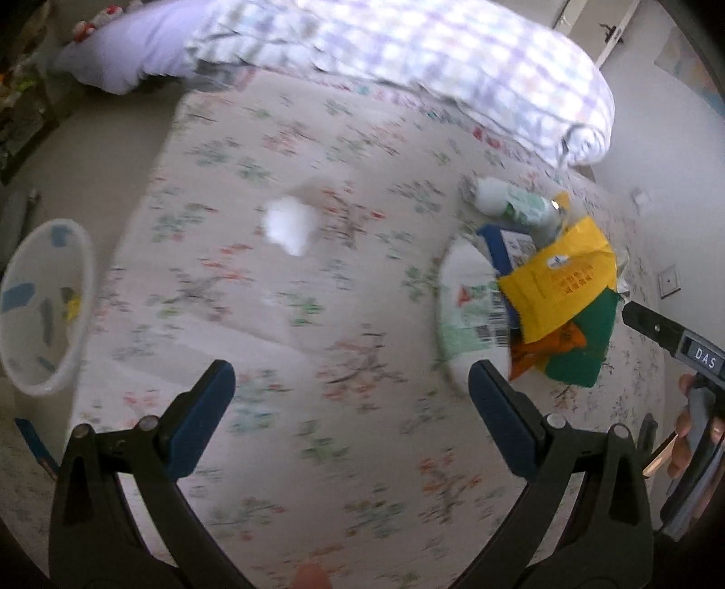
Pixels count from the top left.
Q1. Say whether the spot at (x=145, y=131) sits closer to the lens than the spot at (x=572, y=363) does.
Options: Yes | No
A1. No

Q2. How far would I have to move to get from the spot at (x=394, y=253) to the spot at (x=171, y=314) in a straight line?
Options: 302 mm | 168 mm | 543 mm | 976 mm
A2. 168 mm

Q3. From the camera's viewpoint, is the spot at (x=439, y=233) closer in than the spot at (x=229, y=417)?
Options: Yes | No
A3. No

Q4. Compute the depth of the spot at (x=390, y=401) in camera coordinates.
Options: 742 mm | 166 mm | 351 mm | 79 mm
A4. 166 mm

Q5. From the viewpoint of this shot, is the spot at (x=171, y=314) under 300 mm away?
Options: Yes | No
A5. Yes

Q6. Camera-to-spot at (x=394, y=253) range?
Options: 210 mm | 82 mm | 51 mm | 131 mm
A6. 210 mm

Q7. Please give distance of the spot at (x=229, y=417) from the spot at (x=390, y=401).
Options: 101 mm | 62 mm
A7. 101 mm

